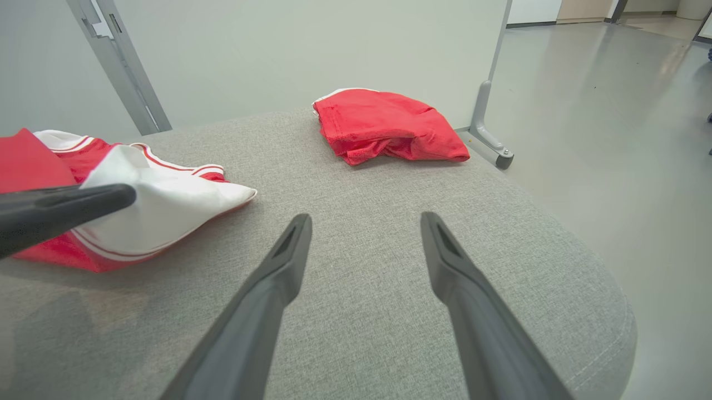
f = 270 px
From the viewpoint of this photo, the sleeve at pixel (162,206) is 0.16 m away.
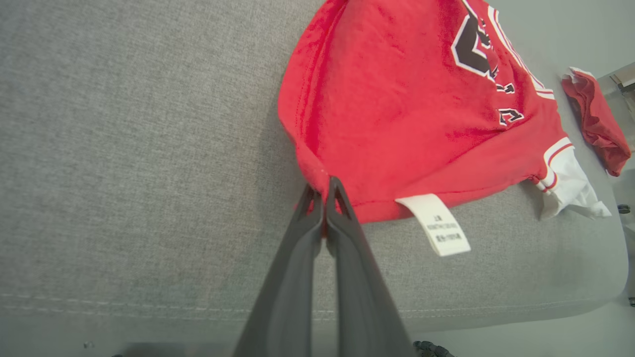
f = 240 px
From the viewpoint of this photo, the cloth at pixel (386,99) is 0.18 m away.
